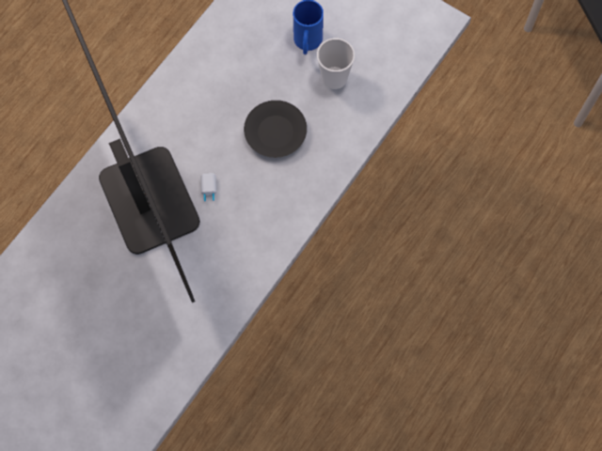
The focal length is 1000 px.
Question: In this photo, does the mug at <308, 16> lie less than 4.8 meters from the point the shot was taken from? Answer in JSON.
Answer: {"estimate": true}

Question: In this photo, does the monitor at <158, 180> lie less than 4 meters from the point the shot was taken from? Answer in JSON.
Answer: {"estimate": true}

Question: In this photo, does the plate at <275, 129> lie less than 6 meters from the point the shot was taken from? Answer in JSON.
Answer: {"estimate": true}

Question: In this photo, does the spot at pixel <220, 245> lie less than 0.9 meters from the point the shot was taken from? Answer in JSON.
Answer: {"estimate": false}

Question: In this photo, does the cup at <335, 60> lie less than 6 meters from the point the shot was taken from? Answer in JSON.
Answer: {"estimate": true}

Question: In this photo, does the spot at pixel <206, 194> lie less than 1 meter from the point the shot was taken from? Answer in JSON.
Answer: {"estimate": false}

